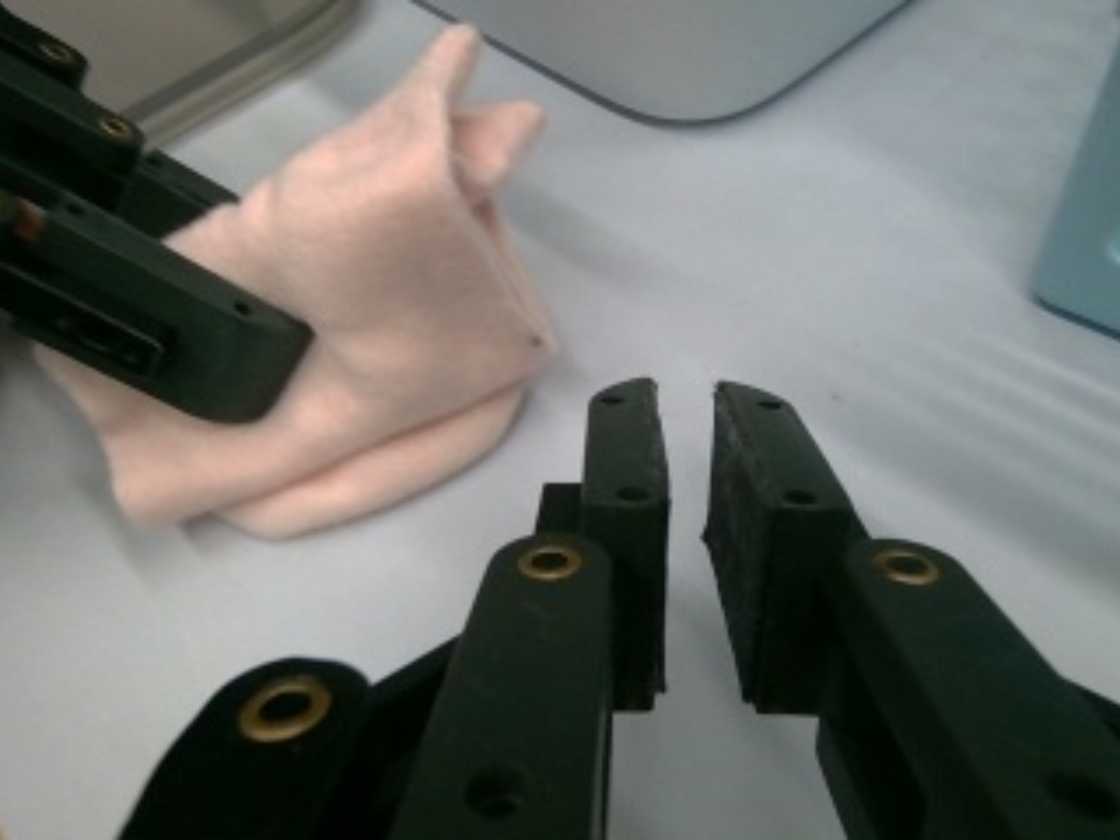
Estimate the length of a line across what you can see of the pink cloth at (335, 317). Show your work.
Real size ≈ 5.6 cm
Edge pixels: (247, 198), (450, 470)
Size in the image = √((450 - 247)² + (470 - 198)²) = 339 px
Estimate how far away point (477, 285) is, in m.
0.119
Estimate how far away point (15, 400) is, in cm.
16.6
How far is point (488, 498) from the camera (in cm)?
13.8
